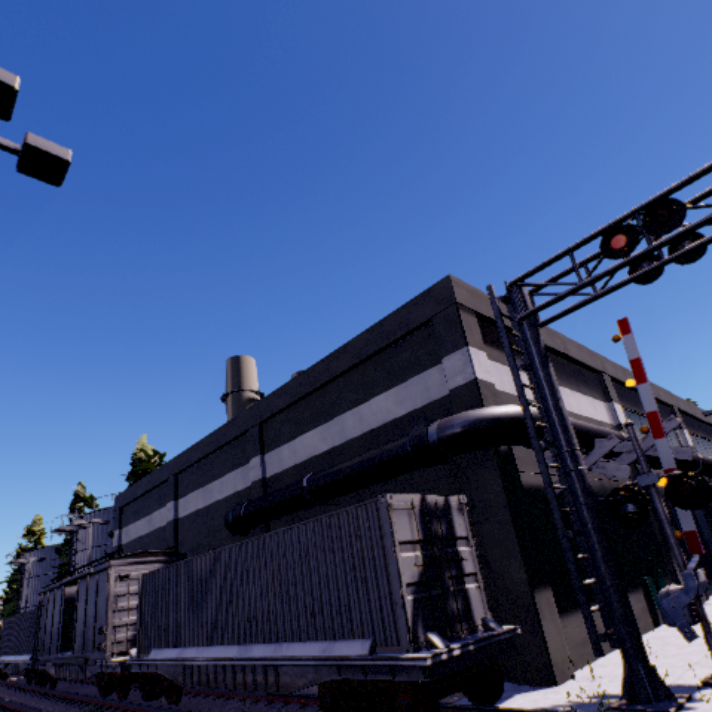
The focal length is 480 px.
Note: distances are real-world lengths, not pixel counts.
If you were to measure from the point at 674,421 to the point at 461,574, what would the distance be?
5691 millimetres

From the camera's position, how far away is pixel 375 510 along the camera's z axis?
8.82 metres

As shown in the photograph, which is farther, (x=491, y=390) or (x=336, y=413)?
(x=336, y=413)

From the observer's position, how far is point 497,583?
1141 centimetres

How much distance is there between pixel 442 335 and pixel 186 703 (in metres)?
14.1

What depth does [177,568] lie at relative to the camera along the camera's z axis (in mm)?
14340

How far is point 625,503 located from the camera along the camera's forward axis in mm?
9445

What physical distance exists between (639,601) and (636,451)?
810 cm

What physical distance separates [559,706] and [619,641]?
1.72 meters

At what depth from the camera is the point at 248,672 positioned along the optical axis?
10.5 m

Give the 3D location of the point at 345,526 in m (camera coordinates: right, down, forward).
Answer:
(-0.21, 3.47, 9.31)

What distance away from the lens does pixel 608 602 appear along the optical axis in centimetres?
860

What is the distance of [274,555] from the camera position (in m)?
10.9

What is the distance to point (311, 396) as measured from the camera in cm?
1900

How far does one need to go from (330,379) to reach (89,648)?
14.0 metres

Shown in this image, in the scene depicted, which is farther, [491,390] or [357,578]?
[491,390]

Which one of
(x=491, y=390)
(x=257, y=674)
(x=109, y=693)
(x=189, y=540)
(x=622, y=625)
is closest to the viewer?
(x=622, y=625)

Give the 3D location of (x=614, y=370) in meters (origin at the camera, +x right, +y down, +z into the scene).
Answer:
(12.37, 0.82, 22.83)

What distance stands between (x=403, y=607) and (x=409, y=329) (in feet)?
30.3

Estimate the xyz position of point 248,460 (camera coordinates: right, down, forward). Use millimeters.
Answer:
(-4911, 4858, 21476)

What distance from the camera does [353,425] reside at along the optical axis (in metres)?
16.8

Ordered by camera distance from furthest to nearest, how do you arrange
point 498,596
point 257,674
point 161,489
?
point 161,489, point 498,596, point 257,674

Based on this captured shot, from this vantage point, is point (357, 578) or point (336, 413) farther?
point (336, 413)
